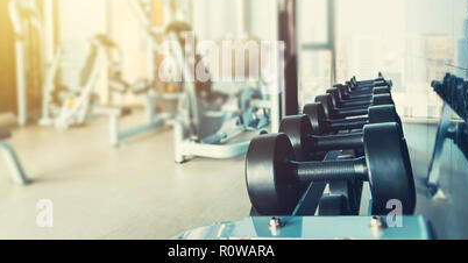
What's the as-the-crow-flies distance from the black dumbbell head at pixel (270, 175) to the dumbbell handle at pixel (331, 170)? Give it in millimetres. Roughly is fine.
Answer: Looks like 126 mm.
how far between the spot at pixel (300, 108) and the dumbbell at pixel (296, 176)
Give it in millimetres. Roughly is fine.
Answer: It comes to 250 mm.
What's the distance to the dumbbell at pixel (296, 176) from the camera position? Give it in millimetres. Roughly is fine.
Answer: The camera is 1162 mm from the dumbbell at pixel (296, 176).
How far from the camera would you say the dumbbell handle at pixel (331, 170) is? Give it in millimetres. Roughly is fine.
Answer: Depth: 1137 mm.
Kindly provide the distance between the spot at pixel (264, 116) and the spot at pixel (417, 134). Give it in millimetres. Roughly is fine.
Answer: approx 320 mm
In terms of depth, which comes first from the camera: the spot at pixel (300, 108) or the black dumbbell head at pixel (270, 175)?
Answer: The black dumbbell head at pixel (270, 175) sits closer.
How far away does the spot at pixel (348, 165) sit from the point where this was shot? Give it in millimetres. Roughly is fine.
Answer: Roughly 1123 mm from the viewpoint.
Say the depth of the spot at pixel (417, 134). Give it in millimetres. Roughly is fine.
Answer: The camera is 1213 mm from the spot at pixel (417, 134).
